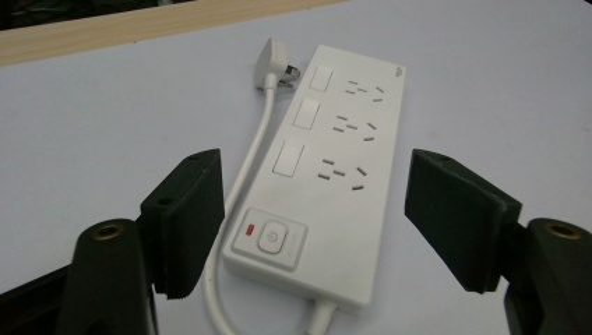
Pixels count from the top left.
### How much distance separates the camera from the button at column 274, row 233?
6.9 in

### Along its longest axis, how long is the button at column 274, row 233?
0.7 in

### Can you tell me whether the white power strip at column 303, row 244 or the white plug at column 277, row 73 is closer to the camera?
The white power strip

### Between the button at column 274, row 233 and the white plug at column 277, row 73, what's the distance?
5.7 in

### Does the white power strip at column 303, row 244 surpass 2 in in width?
Yep

### Not the length, the width: how wide is the button at column 274, row 233?
0.5 in

